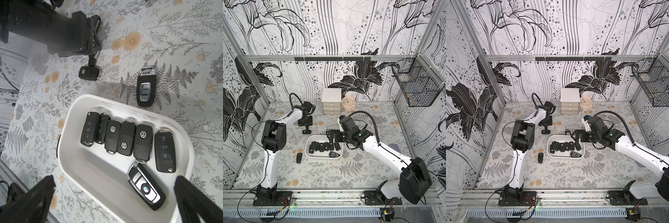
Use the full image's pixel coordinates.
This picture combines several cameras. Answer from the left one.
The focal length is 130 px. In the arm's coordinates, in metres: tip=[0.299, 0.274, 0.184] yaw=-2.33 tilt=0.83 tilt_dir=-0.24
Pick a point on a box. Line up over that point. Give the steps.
Box: pixel (186, 135)
Spot straight below the gripper: (154, 160)
Offset right in the picture ≈ 0.054 m
Offset up in the picture ≈ 0.037 m
Picture right, in the arm's axes = (cos(yaw), sin(yaw)) = (cos(-2.33), sin(-2.33)) = (-0.688, -0.725)
Picture up, in the arm's axes = (-sin(yaw), cos(yaw)) = (0.725, -0.688)
Move = offset right × picture right + offset up × picture up = 0.054 × (-0.688, -0.725) + 0.037 × (0.725, -0.688) = (-0.010, -0.065) m
Goal = tip + move = (0.299, 0.274) + (-0.010, -0.065) = (0.289, 0.209) m
Distance to move = √((-0.010)² + (-0.065)²) = 0.066 m
Lined up before the move (within 0.02 m)? 0.066 ≥ 0.02, so no
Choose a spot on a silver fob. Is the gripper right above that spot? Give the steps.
Silver fob: pixel (147, 188)
Spot straight below the gripper: (154, 160)
Offset right in the picture ≈ -0.017 m
Offset up in the picture ≈ -0.045 m
Picture right, in the arm's axes = (cos(yaw), sin(yaw)) = (cos(-2.33), sin(-2.33)) = (-0.688, -0.725)
Picture up, in the arm's axes = (-sin(yaw), cos(yaw)) = (0.725, -0.688)
Move = offset right × picture right + offset up × picture up = -0.017 × (-0.688, -0.725) + (-0.045) × (0.725, -0.688) = (-0.021, 0.043) m
Goal = tip + move = (0.299, 0.274) + (-0.021, 0.043) = (0.278, 0.317) m
Distance to move = √((-0.021)² + 0.043²) = 0.048 m
Lined up (within 0.02 m)? 0.048 ≥ 0.02, so no
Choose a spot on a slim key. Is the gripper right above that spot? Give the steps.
Slim key: pixel (146, 89)
Spot straight below the gripper: (154, 160)
Offset right in the picture ≈ -0.007 m
Offset up in the picture ≈ 0.126 m
Picture right, in the arm's axes = (cos(yaw), sin(yaw)) = (cos(-2.33), sin(-2.33)) = (-0.688, -0.725)
Picture up, in the arm's axes = (-sin(yaw), cos(yaw)) = (0.725, -0.688)
Move = offset right × picture right + offset up × picture up = -0.007 × (-0.688, -0.725) + 0.126 × (0.725, -0.688) = (0.096, -0.082) m
Goal = tip + move = (0.299, 0.274) + (0.096, -0.082) = (0.395, 0.192) m
Distance to move = √(0.096² + (-0.082)²) = 0.126 m
Lined up (within 0.02 m)? 0.126 ≥ 0.02, so no
